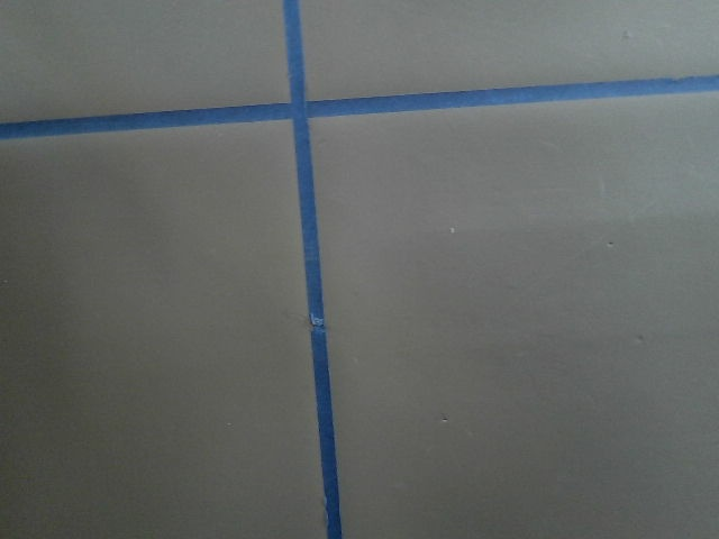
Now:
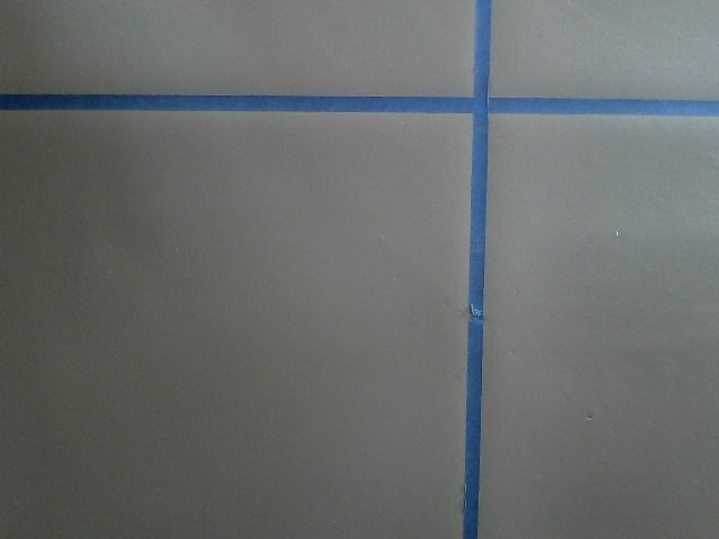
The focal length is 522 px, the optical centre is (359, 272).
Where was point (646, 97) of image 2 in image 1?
[469, 87]
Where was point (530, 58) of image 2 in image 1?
[346, 58]
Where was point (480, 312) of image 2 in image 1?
[321, 321]
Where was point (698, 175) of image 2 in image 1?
[530, 163]
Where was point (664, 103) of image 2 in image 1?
[488, 93]
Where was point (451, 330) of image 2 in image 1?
[293, 342]
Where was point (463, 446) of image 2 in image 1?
[317, 459]
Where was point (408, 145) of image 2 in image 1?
[229, 157]
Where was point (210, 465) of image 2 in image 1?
[61, 499]
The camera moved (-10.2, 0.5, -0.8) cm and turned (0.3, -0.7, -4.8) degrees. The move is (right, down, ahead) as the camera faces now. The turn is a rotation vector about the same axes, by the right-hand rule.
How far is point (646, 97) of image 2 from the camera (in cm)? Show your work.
Match in image 1: (469, 87)
Lens distortion: small
With the camera's turn undone = (469, 87) rotated by (-0.3, 0.7, 4.8) degrees = (490, 100)
Shift in x = 490 - 646 = -156 px
Pixels from centre = 490 - 359 = 131 px
Depth = (focal length * move right - pixels from centre * move ahead) / shift = (522 * (-10.2) - 131 * (-0.8)) / (-156) = (-5324.4 - (-104.8)) / (-156) = -5219.6 / (-156) = 33.5 cm
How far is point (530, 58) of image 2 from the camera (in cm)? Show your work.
Match in image 1: (346, 58)
Lens distortion: small
With the camera's turn undone = (346, 58) rotated by (-0.3, 0.7, 4.8) degrees = (370, 61)
Shift in x = 370 - 530 = -160 px
Pixels from centre = 370 - 359 = 11 px
Depth = (focal length * move right - pixels from centre * move ahead) / shift = (522 * (-10.2) - 11 * (-0.8)) / (-160) = (-5324.4 - (-8.8)) / (-160) = -5315.6 / (-160) = 33.2 cm
